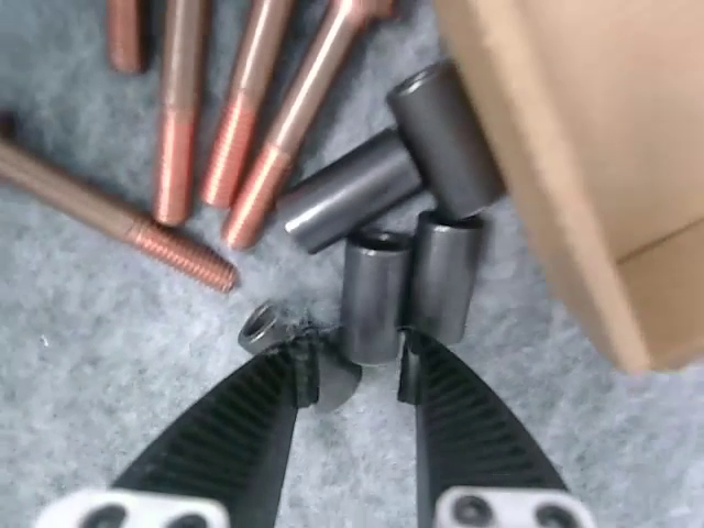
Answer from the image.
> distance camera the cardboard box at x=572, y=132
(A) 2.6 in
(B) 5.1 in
B
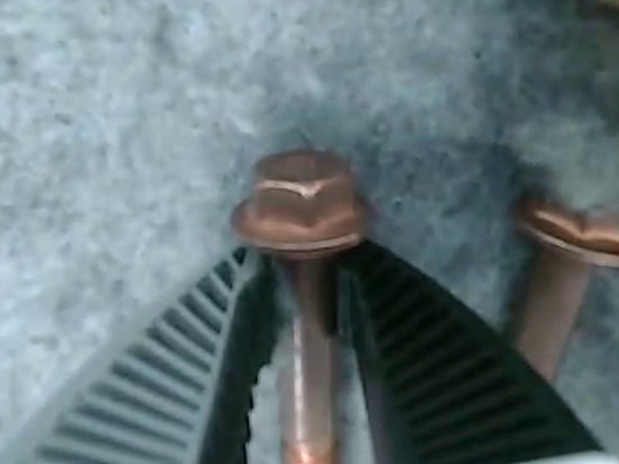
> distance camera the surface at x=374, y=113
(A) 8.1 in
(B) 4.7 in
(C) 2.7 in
B
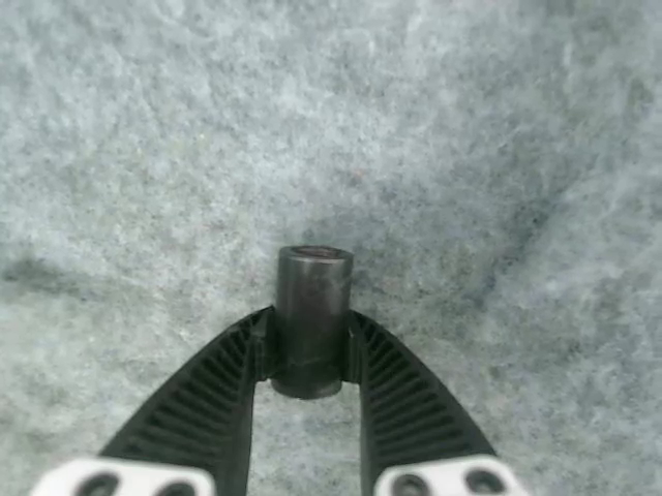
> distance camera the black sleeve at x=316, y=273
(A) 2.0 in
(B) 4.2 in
B
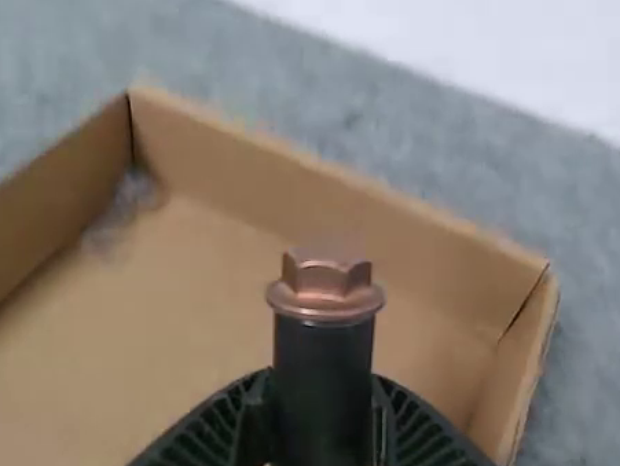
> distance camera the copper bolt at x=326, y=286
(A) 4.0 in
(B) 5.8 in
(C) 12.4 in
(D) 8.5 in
A
